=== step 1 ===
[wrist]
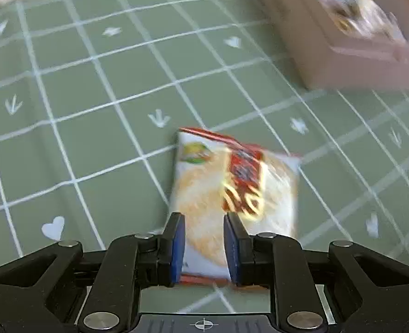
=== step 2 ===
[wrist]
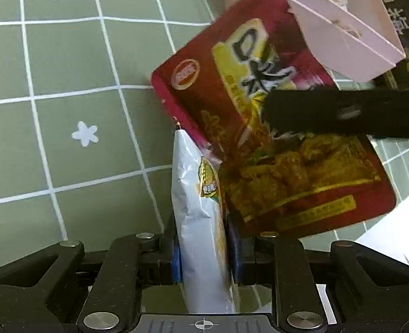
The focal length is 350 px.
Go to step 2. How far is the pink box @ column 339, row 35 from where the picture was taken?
about 28 cm
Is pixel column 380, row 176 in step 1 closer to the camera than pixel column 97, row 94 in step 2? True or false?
false
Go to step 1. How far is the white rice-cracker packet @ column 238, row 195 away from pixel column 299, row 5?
about 19 cm
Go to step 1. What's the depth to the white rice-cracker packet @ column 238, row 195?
about 21 cm
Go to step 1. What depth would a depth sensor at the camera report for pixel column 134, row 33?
about 28 cm
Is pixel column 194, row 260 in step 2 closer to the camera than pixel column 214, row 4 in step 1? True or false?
true
